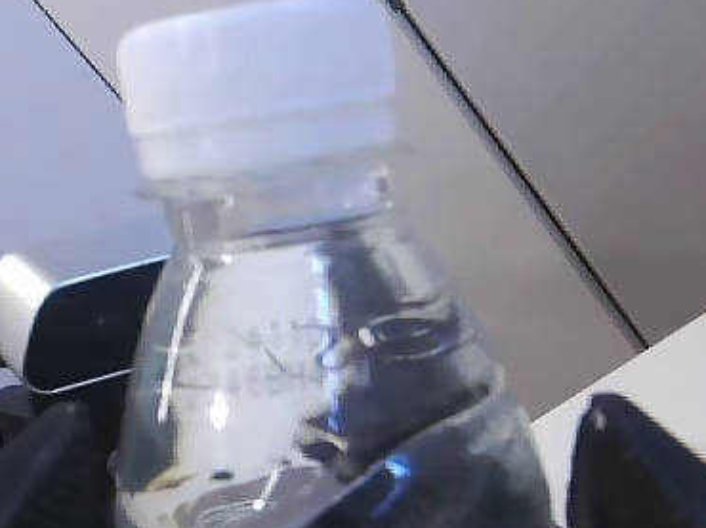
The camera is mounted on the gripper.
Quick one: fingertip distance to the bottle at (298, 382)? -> 2.4 centimeters.
